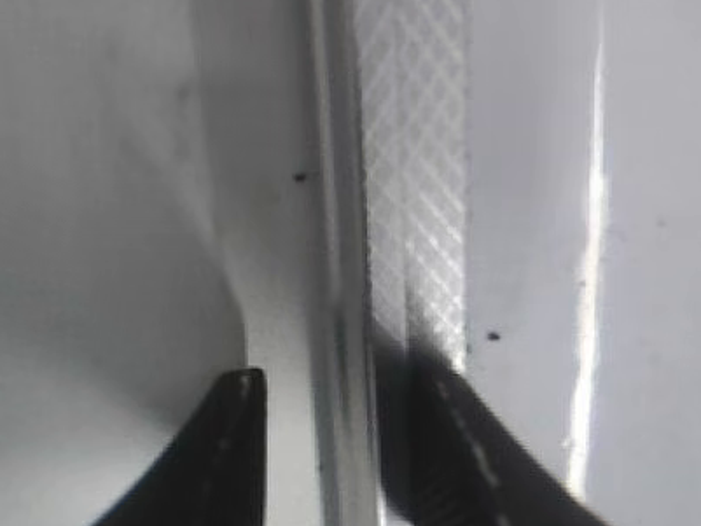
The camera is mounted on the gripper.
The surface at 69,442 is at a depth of 12.3 centimetres.
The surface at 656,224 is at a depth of 13.7 centimetres.
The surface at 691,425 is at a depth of 15.2 centimetres.
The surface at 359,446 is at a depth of 13.6 centimetres.
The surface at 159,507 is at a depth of 8.5 centimetres.
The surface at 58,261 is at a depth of 11.2 centimetres.
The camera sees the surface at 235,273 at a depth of 11.9 centimetres.
